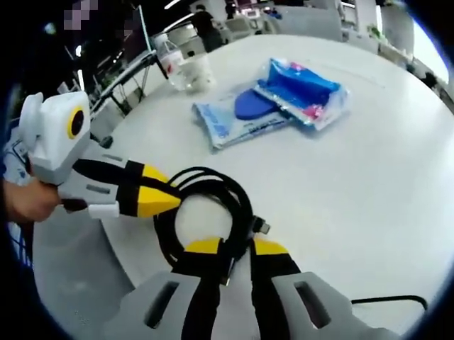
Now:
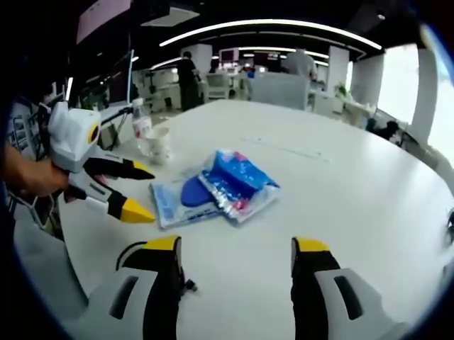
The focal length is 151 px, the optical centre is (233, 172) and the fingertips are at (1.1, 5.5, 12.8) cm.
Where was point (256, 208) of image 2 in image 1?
[333, 116]
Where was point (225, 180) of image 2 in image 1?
[288, 89]
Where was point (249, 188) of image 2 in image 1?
[321, 90]
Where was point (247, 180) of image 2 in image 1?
[317, 81]
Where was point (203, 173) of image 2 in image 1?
[259, 83]
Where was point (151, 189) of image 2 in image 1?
[195, 109]
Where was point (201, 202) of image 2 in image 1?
[263, 113]
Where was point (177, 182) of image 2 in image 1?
[227, 99]
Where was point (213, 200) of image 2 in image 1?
[277, 109]
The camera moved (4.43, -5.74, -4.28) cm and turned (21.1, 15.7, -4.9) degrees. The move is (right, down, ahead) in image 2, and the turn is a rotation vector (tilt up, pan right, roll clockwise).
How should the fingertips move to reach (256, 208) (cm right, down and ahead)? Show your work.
Same point in image 1: (333, 116)
Lens distortion: too large to triangulate
Depth ≈ 23.3 cm
Right of the camera ≈ 3.6 cm
Down from the camera ≈ 5.7 cm
From the fingertips = (right, down, depth) − fingertips = (3.6, 5.7, 23.3) − (1.1, 5.5, 12.8) = (2.5, 0.2, 10.5) cm
Between the fingers? no
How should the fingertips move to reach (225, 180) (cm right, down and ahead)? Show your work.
Same point in image 1: (288, 89)
Lens distortion: too large to triangulate
Depth ≈ 27.4 cm
Right of the camera ≈ -1.4 cm
Down from the camera ≈ 1.3 cm
From the fingertips = (right, down, depth) − fingertips = (-1.4, 1.3, 27.4) − (1.1, 5.5, 12.8) = (-2.5, -4.2, 14.6) cm
Between the fingers? no
